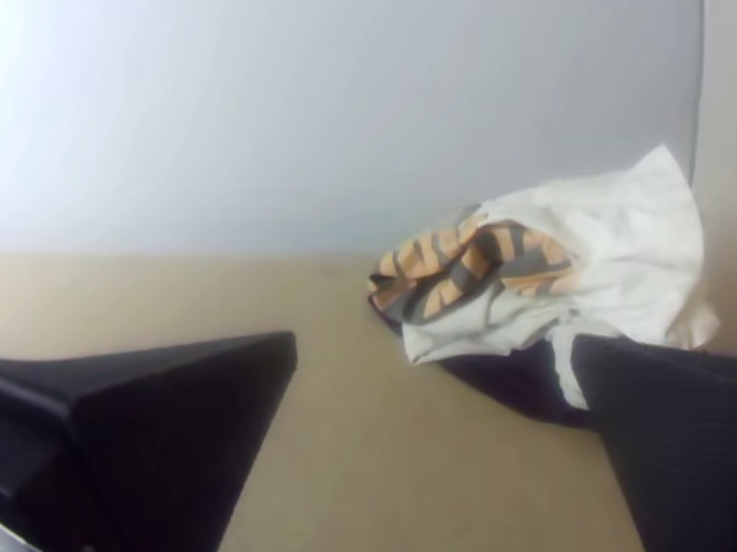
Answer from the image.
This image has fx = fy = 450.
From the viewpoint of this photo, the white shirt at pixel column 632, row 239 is 24.1 centimetres away.
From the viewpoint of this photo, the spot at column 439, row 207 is 66.4 centimetres away.
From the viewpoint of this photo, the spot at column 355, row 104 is 60.9 centimetres away.
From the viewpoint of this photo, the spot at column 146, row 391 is 6.1 centimetres away.
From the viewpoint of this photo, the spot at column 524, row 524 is 20.7 centimetres away.
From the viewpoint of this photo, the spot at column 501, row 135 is 61.8 centimetres away.
